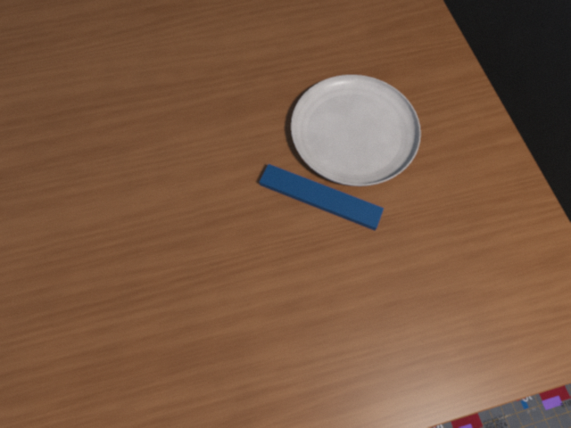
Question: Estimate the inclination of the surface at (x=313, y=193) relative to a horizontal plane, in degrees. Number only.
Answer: 0

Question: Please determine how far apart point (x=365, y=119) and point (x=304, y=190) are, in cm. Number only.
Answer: 16.9

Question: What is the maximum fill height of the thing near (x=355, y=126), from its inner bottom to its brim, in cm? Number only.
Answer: 1.7

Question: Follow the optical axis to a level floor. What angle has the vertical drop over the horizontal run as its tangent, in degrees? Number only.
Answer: 70

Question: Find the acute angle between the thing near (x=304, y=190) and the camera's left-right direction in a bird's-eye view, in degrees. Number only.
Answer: 23

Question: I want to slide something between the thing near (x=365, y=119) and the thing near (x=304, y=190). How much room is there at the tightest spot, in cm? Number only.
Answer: 1.0

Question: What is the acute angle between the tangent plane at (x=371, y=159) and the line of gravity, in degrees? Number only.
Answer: 90

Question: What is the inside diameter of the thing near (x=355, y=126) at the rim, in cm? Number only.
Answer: 20.4

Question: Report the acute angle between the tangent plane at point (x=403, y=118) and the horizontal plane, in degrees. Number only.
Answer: 20

